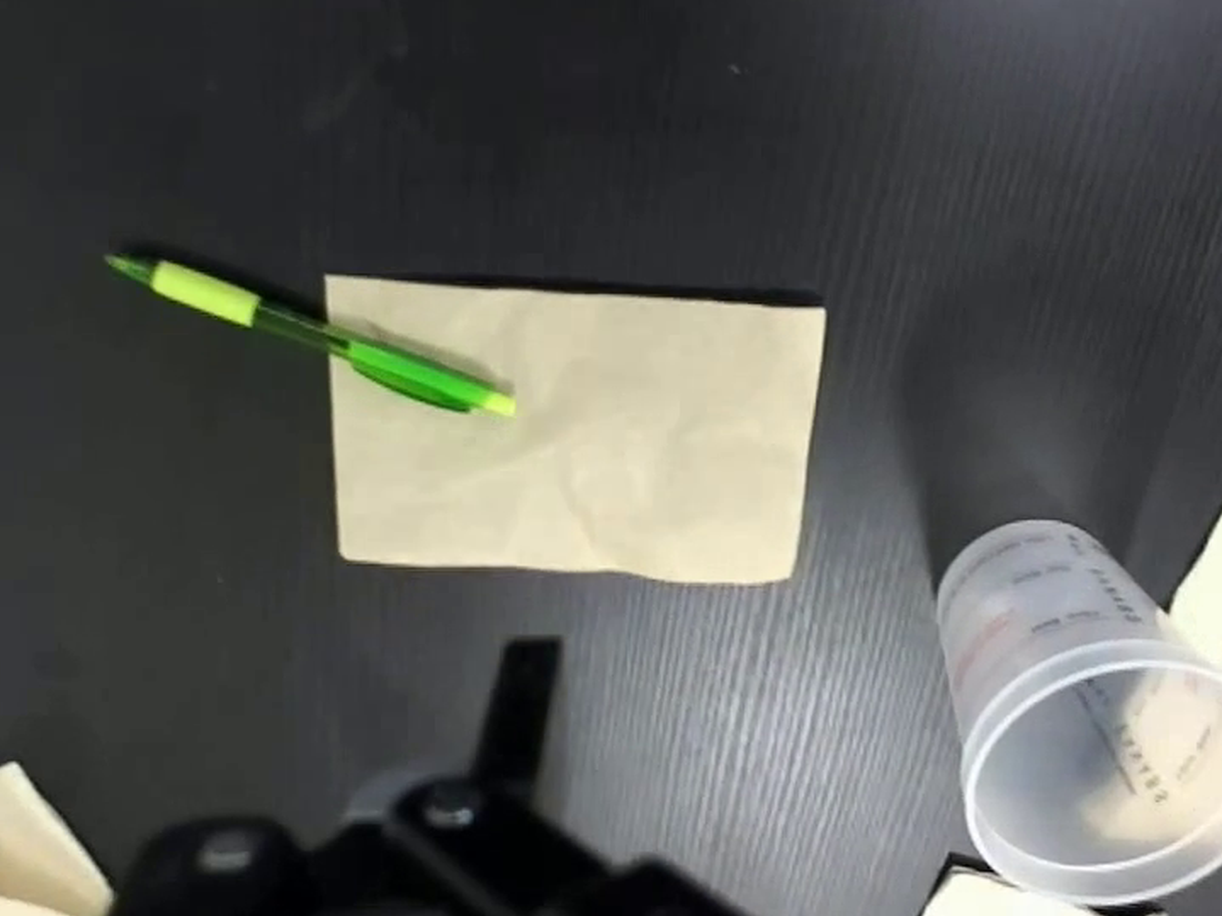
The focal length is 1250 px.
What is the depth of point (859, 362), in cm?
42.1
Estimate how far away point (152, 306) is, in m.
0.414
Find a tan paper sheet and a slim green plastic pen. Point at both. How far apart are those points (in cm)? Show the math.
Tan paper sheet: at (633, 476), depth ≈ 44.0 cm
Slim green plastic pen: at (415, 374), depth ≈ 41.6 cm
Difference across the image ≈ 7.9 cm
Depth difference = 44.0 - 41.6 = 2.4 cm
Distance = √(difference across the image² + depth difference²) = √(7.9² + 2.4²) = 8.3 cm
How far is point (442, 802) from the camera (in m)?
0.114
